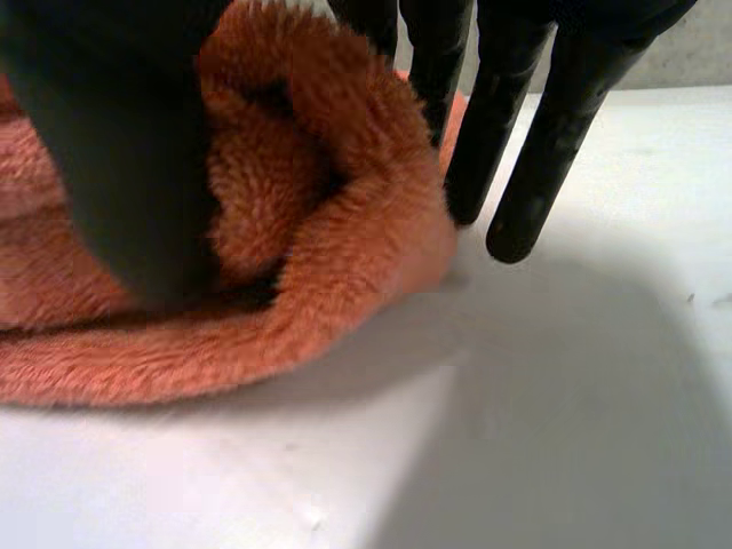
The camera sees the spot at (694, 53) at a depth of 49.4 centimetres.
